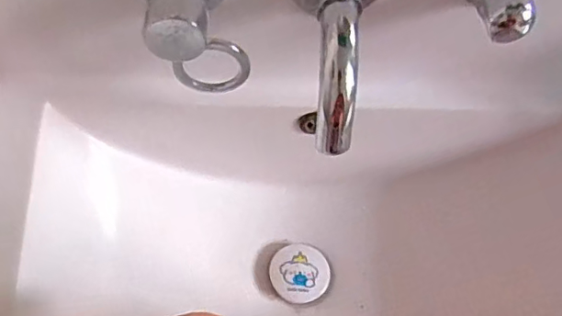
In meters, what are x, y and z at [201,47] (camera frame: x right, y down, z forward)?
(-0.057, -0.077, 0.381)

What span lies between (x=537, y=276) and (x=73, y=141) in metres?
0.447

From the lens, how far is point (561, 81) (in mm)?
511

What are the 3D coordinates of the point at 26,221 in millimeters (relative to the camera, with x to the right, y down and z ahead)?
(-219, 54, 433)

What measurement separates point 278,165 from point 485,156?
0.202 meters

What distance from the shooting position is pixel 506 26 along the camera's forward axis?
40.1 centimetres

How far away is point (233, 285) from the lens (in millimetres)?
565

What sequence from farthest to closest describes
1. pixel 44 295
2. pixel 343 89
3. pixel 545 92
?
1. pixel 545 92
2. pixel 44 295
3. pixel 343 89

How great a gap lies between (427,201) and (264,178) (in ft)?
0.553

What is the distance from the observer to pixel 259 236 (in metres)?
0.585

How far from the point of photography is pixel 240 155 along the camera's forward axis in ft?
1.928

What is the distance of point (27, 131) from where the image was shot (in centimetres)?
46.7

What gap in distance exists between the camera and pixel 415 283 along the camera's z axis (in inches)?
22.09

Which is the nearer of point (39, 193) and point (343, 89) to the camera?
point (343, 89)

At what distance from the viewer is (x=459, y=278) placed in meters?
0.547

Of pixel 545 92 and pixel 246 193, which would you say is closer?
pixel 545 92

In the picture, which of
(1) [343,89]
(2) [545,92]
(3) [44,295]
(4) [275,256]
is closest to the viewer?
(1) [343,89]

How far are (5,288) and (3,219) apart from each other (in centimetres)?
6.1

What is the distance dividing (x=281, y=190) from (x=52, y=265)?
254 millimetres

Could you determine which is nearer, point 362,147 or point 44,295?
point 44,295

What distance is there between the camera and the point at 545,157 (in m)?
0.526

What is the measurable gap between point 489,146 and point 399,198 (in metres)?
0.098

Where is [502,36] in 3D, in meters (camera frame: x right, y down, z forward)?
(0.152, -0.083, 0.411)
